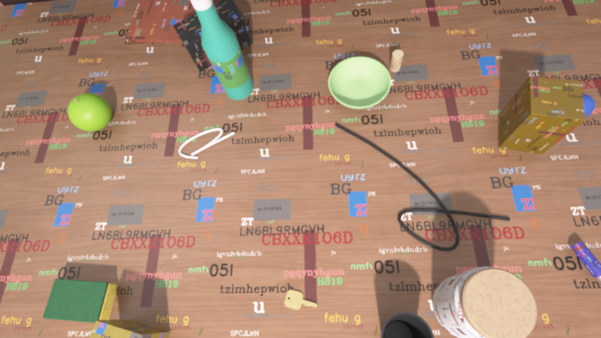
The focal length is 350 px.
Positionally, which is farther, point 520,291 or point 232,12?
point 232,12

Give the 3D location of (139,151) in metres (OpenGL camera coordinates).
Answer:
(-0.318, 0.035, -0.691)

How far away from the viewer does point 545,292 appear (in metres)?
0.524

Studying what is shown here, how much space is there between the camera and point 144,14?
82.3 cm

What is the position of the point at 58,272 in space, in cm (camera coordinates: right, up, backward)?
(-42.4, -18.1, -61.2)

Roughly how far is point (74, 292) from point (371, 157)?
21.34 inches

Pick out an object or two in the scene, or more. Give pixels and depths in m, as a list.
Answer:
- bottle (223, 51): 0.587 m
- jar (485, 304): 0.404 m
- key (296, 300): 0.551 m

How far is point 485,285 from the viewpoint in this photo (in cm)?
41.2

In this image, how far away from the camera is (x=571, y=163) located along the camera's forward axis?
1.952 feet

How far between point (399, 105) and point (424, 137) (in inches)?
3.15

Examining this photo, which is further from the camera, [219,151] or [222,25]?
[219,151]

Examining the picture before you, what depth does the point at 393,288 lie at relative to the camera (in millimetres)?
548

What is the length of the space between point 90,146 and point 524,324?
77.6 centimetres

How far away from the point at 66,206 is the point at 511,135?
0.800 metres

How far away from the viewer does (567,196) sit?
57.5cm

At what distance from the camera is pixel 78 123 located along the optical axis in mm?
669

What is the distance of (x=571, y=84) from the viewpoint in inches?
20.61
